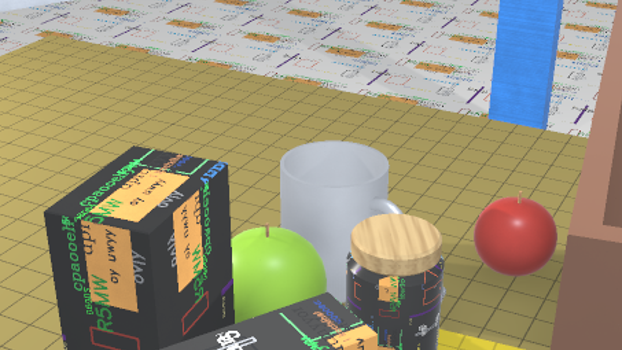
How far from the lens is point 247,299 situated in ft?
2.152

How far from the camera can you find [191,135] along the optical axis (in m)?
1.028

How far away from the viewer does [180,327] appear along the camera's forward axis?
55.9 cm

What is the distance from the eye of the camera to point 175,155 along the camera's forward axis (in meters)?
0.591

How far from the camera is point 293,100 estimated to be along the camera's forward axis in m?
1.116

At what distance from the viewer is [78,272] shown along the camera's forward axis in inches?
21.16

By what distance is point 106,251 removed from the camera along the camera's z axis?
1.716ft

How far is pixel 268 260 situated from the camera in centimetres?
66.0
